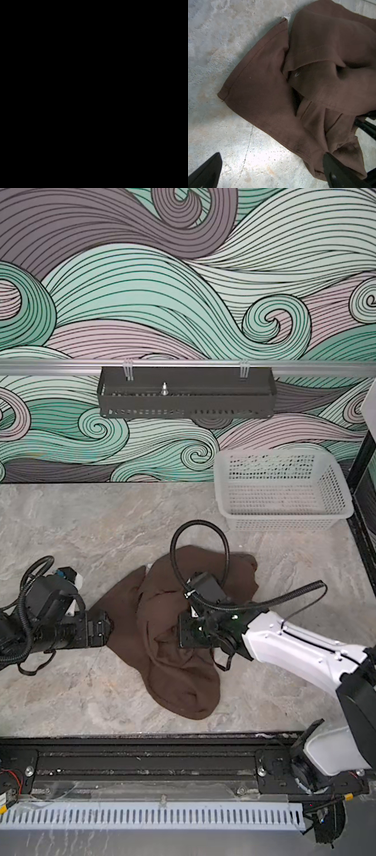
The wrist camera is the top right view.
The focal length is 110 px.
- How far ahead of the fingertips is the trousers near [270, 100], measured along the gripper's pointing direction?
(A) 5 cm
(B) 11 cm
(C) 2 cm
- (B)
